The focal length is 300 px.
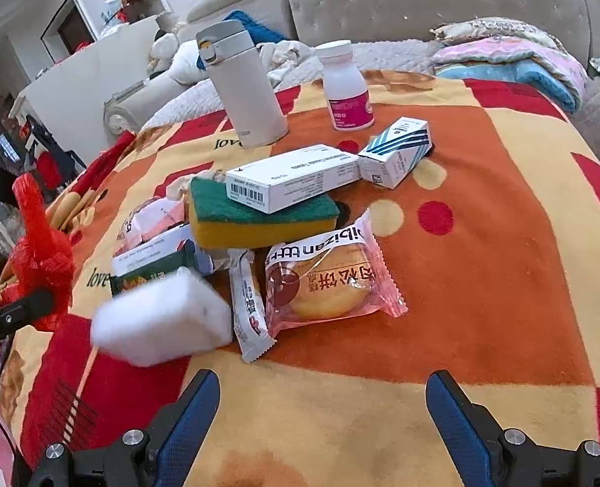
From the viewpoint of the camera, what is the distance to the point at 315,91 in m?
0.463

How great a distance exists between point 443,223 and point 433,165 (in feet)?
0.232

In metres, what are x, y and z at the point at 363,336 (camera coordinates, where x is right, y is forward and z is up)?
(0.036, 0.164, -0.052)

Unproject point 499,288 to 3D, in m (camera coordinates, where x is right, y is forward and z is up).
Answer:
(0.118, 0.152, -0.022)

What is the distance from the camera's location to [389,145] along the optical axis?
23.4 centimetres

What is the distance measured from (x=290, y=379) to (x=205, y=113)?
1.270m

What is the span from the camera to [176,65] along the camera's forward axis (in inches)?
62.31

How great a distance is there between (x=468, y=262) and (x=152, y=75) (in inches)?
85.87

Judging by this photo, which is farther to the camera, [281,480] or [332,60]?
[332,60]

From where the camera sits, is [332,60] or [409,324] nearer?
[409,324]

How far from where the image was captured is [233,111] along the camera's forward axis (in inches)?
13.63

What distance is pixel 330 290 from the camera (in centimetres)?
16.5

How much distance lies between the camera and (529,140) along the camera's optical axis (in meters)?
0.243

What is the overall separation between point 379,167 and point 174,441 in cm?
22.3

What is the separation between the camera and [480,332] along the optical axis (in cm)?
13.9

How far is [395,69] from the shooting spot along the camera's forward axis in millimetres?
811

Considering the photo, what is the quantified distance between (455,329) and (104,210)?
513 millimetres

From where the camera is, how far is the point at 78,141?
1316 millimetres

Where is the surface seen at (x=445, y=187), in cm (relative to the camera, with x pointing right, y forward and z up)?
(11.5, 22.3, 4.9)

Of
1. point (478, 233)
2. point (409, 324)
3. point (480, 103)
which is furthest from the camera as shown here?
point (480, 103)

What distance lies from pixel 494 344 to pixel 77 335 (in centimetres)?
37.3

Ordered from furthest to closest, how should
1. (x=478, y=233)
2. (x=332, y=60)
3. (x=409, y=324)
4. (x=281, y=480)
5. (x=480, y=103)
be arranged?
(x=480, y=103) → (x=332, y=60) → (x=478, y=233) → (x=409, y=324) → (x=281, y=480)
